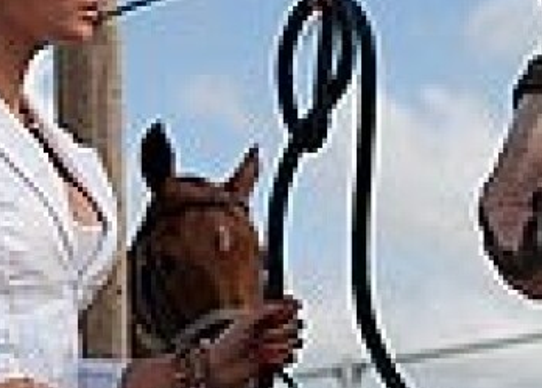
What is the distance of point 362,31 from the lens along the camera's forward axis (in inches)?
120

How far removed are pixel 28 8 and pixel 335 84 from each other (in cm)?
69

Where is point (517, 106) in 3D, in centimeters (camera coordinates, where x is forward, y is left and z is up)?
(287, -36, 13)

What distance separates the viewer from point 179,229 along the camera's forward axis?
6.55m

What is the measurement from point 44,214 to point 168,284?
3889 millimetres

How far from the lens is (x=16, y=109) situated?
2540 millimetres

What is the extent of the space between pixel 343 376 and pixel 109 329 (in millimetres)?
5007

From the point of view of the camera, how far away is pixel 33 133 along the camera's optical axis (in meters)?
2.55

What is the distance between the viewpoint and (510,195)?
269 centimetres

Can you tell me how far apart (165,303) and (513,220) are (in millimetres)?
3605

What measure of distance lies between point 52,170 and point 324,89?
69cm

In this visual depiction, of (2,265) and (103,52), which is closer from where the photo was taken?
(2,265)

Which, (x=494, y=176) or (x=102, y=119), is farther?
(x=102, y=119)

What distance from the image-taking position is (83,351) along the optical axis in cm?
380

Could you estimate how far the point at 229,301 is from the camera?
6167 millimetres

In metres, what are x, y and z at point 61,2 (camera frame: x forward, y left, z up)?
(2.49, 0.26, 0.24)

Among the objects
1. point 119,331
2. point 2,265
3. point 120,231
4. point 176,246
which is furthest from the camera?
point 176,246

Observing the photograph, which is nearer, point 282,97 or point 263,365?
point 263,365

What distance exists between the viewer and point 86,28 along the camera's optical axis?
252cm

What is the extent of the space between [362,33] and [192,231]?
139 inches

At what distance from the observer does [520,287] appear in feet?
9.20

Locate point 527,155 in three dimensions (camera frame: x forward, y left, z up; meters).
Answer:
(2.75, -0.36, 0.05)

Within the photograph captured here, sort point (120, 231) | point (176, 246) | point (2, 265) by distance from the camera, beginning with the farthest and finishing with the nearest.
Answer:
point (176, 246), point (120, 231), point (2, 265)
